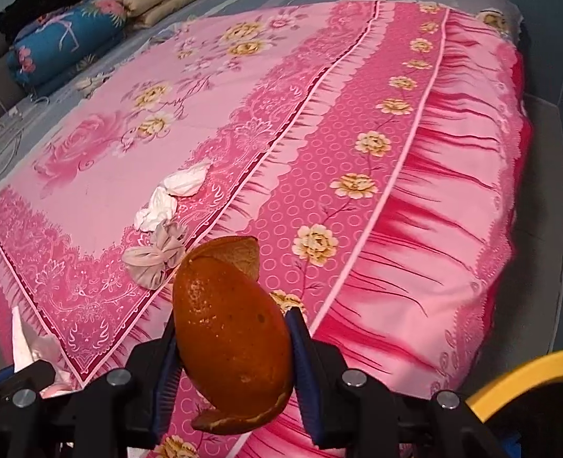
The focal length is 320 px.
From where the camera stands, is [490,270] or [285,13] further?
[285,13]

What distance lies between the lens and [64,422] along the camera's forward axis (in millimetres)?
54

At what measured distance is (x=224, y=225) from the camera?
0.39 metres

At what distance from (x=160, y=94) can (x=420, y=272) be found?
69.7 centimetres

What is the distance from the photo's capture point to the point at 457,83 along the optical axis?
0.45 metres

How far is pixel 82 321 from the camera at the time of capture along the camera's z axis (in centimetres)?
34.1

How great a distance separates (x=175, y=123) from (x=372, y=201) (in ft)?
1.41

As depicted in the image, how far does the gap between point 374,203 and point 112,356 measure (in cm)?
34.1

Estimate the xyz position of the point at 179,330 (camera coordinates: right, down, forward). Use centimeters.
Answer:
(-3.1, 3.1, 9.3)

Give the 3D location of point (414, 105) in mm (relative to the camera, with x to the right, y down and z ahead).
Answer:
(209, -187, 442)

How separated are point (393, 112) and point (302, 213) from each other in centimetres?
22.5

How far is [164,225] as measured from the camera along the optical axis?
356 mm

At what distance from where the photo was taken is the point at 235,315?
9.4 centimetres

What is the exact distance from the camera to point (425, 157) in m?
0.38

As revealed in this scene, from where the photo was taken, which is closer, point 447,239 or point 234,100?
point 447,239

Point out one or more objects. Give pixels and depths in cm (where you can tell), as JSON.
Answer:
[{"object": "orange peel", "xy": [236, 325], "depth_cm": 9.3}, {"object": "white tissues", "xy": [173, 193], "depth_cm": 43.5}, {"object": "yellow-rimmed bin", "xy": [562, 423]}, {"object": "beige wad", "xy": [154, 257], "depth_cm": 34.5}]

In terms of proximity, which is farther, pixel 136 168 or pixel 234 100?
pixel 234 100

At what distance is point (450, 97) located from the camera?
434 millimetres
